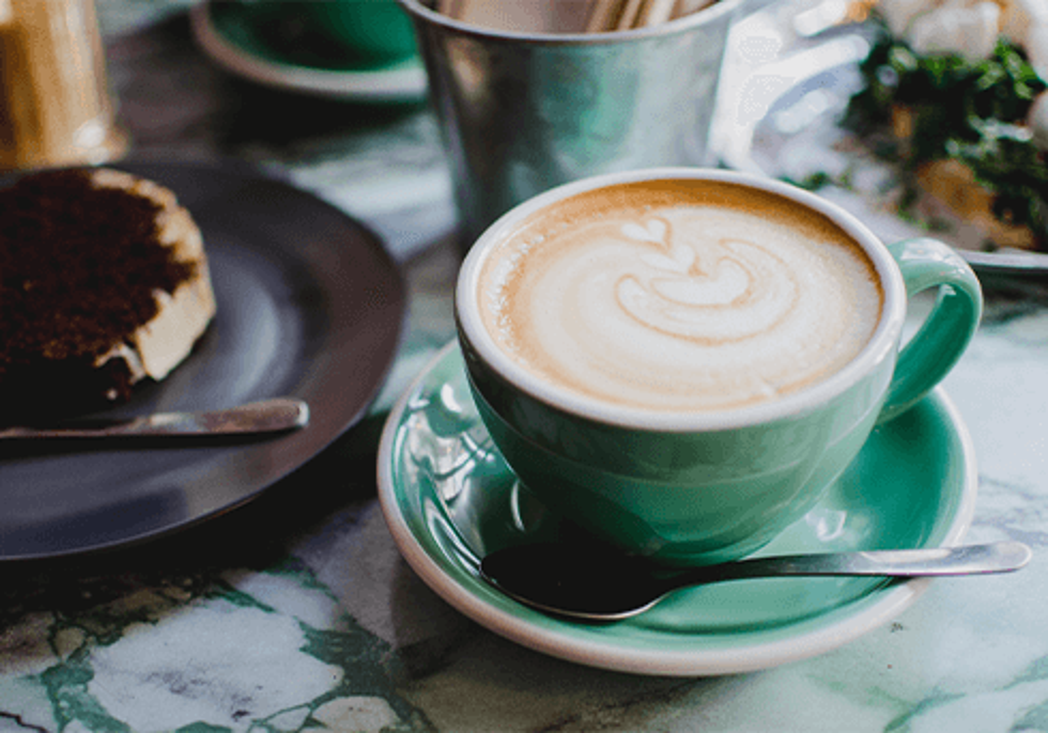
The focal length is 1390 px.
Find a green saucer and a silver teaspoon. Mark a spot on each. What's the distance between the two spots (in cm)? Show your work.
Green saucer: at (691, 622), depth ≈ 32.2 cm
Silver teaspoon: at (649, 586), depth ≈ 32.8 cm
Gap in the image plane ≈ 1.2 cm
Depth gap = 32.8 - 32.2 = 0.6 cm
Distance = √(gap in the image plane² + depth gap²) = √(1.2² + 0.6²) = 1.3 cm
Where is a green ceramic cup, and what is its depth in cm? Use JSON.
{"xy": [726, 447], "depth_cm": 30.5}
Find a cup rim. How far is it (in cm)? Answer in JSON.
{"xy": [683, 419], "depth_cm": 30.2}
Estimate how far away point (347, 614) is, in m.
0.360
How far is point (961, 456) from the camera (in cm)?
35.0
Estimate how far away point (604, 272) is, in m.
0.362
